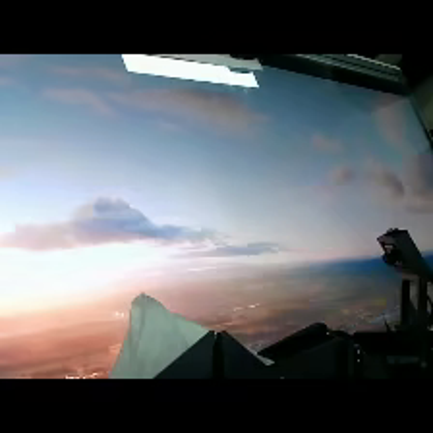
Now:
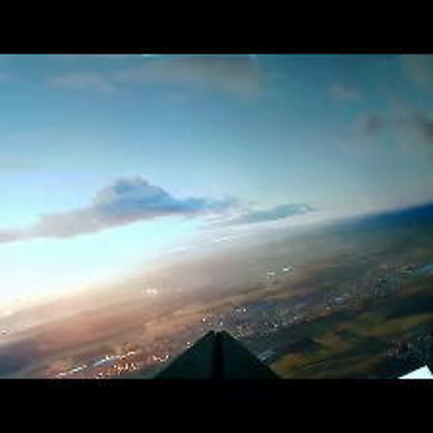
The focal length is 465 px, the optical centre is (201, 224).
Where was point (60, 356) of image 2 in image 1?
[19, 373]
